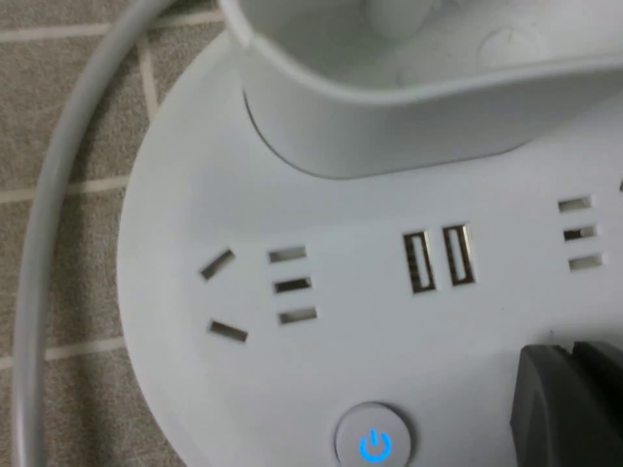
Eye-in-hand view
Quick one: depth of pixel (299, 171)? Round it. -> 12 cm
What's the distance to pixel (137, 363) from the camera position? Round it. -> 12 cm
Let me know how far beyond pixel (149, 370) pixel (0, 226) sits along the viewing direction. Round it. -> 2 cm
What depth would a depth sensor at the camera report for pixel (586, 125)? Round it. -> 12 cm
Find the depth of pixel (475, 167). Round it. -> 12 cm
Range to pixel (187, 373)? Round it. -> 12 cm
